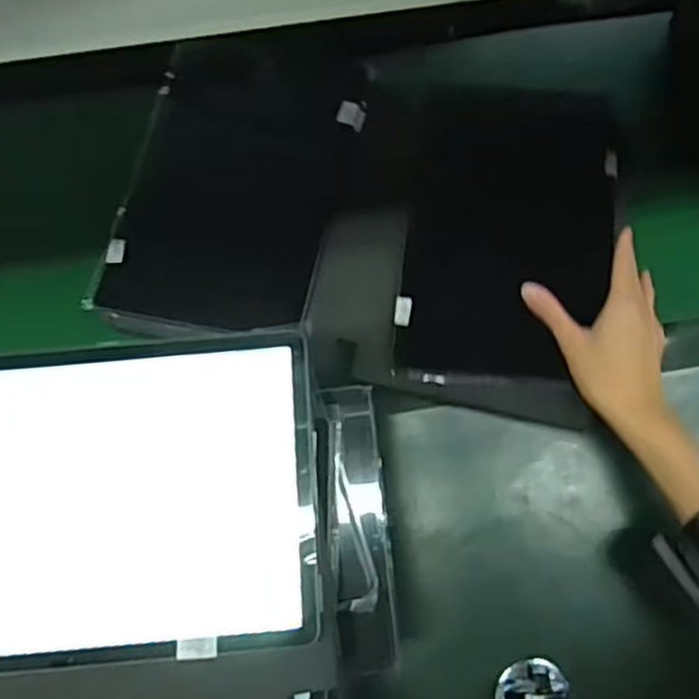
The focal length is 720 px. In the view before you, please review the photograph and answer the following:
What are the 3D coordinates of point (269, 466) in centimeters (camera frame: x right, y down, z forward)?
(-4.9, 7.5, 48.2)

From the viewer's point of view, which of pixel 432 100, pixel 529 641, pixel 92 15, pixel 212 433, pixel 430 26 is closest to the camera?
pixel 92 15

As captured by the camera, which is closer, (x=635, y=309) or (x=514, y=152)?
(x=635, y=309)

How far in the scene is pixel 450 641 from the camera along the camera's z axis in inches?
22.23

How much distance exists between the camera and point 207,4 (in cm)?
17.4

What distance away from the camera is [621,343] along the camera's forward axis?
19.48 inches

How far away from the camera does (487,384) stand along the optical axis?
53.9 centimetres

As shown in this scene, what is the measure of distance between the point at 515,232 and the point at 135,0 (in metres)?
0.438

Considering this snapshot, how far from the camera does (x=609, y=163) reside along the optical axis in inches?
22.34

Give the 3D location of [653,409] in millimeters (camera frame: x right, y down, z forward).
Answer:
(210, 41, 475)

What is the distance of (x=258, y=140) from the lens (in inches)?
24.78

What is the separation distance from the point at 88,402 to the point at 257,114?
11.75 inches

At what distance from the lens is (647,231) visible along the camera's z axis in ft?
2.092

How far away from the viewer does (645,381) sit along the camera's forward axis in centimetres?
48.3

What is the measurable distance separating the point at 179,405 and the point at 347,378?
0.136 m

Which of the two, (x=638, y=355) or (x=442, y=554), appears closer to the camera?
(x=638, y=355)

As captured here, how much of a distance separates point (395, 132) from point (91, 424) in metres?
0.330

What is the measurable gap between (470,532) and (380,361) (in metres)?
0.155

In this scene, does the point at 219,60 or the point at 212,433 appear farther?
the point at 219,60

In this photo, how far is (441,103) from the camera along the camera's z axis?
23.74 inches

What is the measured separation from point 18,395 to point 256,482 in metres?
0.147

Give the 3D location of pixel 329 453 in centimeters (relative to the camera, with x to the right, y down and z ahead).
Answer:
(-1.0, 6.2, 44.2)

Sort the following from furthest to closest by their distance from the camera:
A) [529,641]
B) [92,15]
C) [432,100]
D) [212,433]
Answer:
[432,100]
[529,641]
[212,433]
[92,15]
